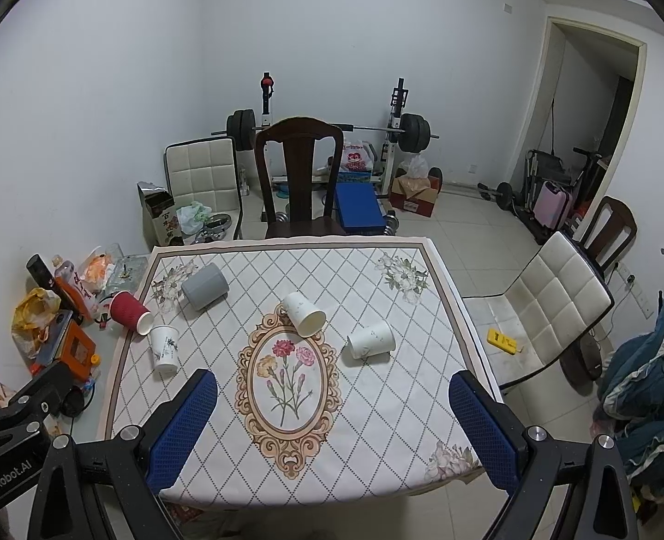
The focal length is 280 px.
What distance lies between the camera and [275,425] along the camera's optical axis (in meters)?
0.477

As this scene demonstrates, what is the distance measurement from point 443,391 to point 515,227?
2.555 metres

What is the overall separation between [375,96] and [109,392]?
2.496 meters

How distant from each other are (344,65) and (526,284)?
1984 mm

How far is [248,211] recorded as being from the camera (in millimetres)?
2204

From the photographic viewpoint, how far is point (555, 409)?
1095 mm

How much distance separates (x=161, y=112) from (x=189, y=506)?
5.427 feet

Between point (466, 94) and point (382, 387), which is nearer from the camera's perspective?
point (382, 387)

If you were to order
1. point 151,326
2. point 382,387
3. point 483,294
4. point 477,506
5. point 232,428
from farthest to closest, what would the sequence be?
point 483,294 > point 477,506 > point 151,326 > point 382,387 > point 232,428

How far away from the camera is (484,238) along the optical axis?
7.221 feet

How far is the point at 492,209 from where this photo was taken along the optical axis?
8.526 feet

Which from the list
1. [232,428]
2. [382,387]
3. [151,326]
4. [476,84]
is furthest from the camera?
[476,84]

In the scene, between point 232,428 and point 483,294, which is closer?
point 232,428

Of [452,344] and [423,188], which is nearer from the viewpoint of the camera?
[452,344]

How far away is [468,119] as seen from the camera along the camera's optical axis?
7.260 feet

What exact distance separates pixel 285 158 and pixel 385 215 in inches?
40.55

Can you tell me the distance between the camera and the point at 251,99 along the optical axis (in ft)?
6.280

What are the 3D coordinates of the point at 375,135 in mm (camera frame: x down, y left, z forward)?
(-1191, -379, 2297)

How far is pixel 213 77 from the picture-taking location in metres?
1.705

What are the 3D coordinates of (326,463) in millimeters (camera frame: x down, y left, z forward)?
(349, 11, 429)

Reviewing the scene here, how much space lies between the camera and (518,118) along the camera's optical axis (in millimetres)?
2176

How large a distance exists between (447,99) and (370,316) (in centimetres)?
235.9

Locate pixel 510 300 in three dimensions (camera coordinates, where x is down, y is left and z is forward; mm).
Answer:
(126, -806, 1097)
